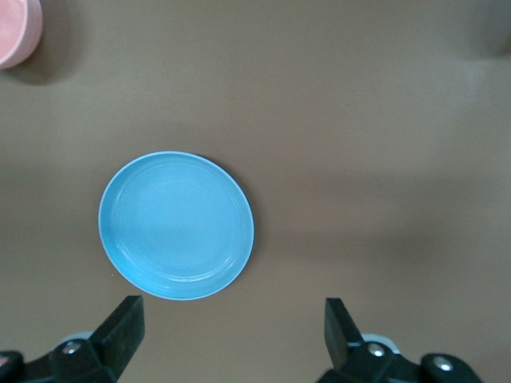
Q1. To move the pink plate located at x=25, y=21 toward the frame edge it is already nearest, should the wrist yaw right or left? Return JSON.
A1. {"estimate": "right"}

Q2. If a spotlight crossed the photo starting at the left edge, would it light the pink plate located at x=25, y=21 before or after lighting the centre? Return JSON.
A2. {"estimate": "before"}

